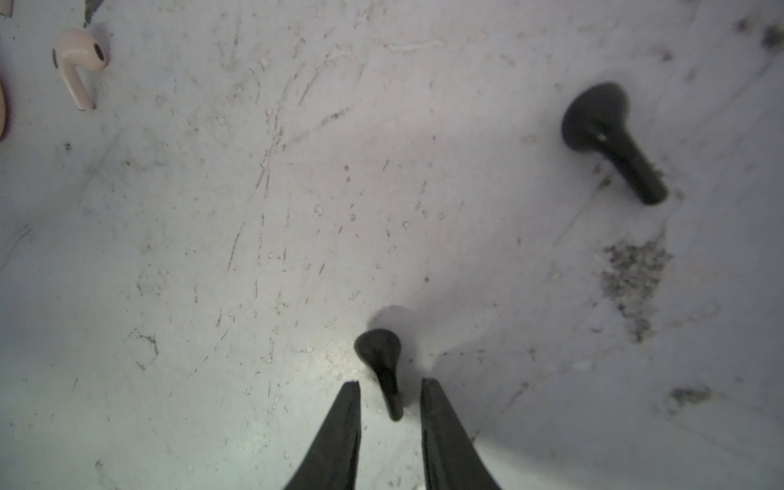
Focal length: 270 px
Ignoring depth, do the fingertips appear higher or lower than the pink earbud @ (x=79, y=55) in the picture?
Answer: Lower.
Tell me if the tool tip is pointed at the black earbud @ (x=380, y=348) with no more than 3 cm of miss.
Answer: Yep.
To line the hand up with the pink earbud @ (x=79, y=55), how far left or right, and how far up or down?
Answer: 14.2 cm left / 10.2 cm up.
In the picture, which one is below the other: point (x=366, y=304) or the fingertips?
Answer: The fingertips.
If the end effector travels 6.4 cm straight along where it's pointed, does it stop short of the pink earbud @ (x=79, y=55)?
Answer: Yep.
